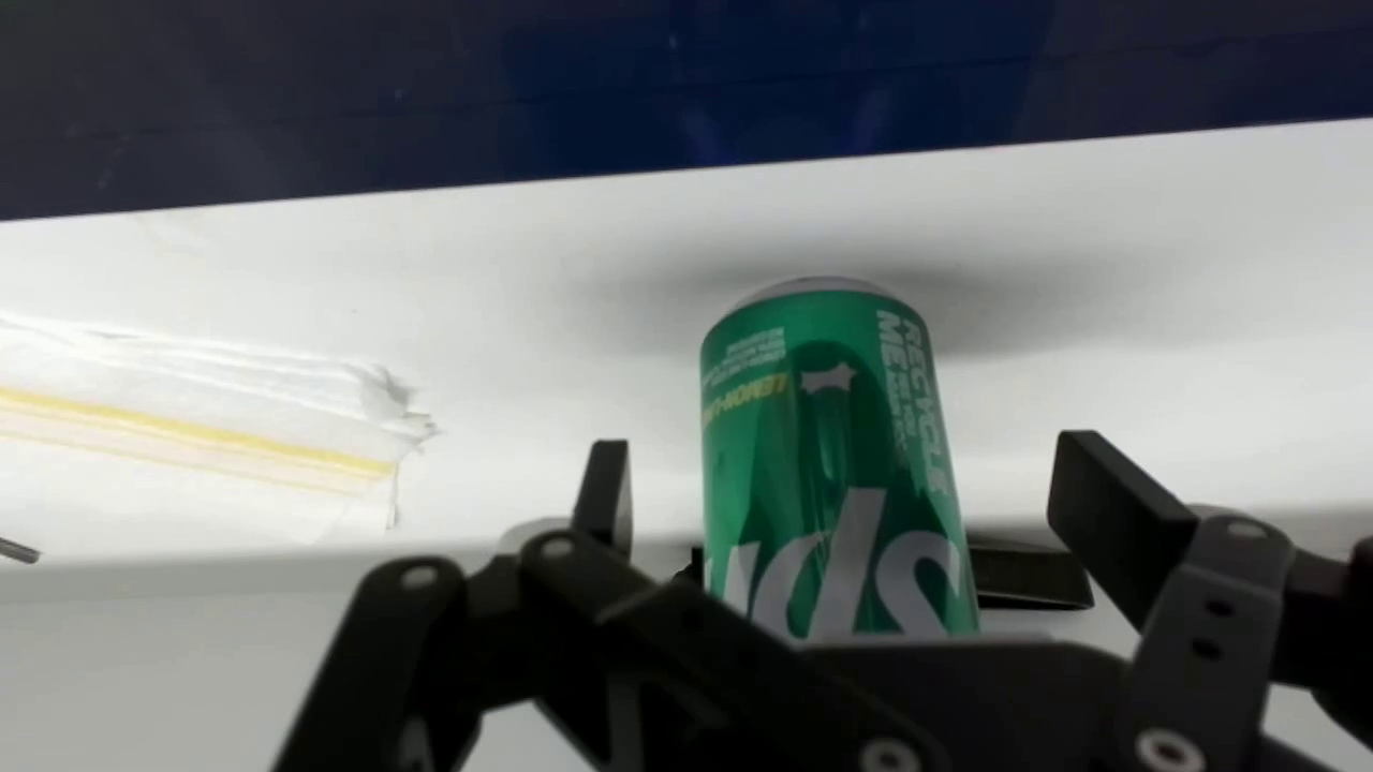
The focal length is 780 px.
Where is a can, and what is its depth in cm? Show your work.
Position in the image: (822, 430)
Endpoints: (704, 464), (949, 455)
Size in the image = sqrt((949 - 704)^2 + (464 - 455)^2) = 245 px
Real size ≈ 5.3 cm
Depth = focal length * real size / size in the image = 780 * 5.3 / 245 = 16.9 cm
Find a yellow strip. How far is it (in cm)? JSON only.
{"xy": [194, 431], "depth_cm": 24.4}
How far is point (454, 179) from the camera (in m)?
0.15
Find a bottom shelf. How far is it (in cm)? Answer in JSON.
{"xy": [484, 256], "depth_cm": 17.0}
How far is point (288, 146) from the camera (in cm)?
16.0
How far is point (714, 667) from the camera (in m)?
0.08
